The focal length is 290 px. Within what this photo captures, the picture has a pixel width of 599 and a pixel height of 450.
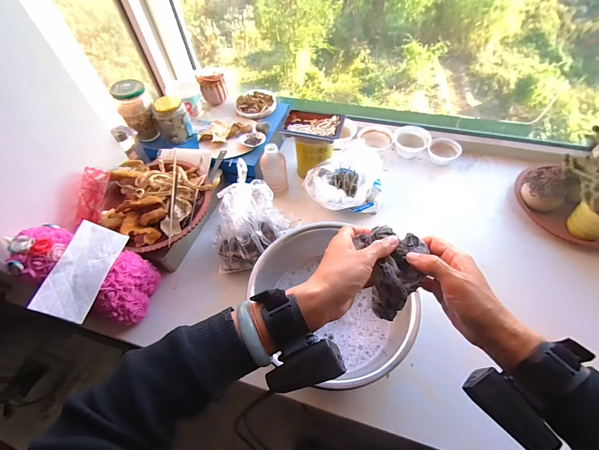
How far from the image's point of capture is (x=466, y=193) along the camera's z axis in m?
0.74

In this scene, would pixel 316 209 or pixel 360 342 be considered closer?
pixel 360 342

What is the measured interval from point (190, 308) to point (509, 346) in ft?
1.88

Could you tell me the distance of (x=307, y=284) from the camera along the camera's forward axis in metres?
0.28

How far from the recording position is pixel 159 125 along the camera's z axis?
751 mm

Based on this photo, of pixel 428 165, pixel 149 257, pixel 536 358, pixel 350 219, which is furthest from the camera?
pixel 428 165

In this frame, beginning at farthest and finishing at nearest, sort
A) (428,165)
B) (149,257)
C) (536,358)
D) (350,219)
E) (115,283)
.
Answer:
(428,165)
(350,219)
(149,257)
(115,283)
(536,358)

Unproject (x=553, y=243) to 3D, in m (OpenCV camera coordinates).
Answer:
(0.552, 0.040, 0.624)

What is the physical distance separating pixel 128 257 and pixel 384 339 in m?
0.50

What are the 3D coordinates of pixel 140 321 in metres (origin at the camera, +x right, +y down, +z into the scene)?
(-0.328, 0.199, 0.591)

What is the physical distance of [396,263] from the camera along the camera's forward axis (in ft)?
1.05

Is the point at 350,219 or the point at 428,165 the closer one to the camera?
the point at 350,219

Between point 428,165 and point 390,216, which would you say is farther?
point 428,165

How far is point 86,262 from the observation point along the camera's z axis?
498 millimetres

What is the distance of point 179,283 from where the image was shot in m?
0.64

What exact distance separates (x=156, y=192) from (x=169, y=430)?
0.49 meters

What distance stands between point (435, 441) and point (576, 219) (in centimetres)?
56.2

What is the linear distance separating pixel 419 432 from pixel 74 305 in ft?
1.99

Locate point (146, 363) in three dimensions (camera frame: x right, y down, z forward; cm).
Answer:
(-13.1, 11.8, 24.5)

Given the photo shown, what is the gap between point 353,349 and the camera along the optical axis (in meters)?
0.51

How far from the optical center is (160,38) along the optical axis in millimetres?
822

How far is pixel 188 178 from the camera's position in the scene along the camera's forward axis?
2.235ft

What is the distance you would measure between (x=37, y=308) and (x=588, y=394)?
690 mm
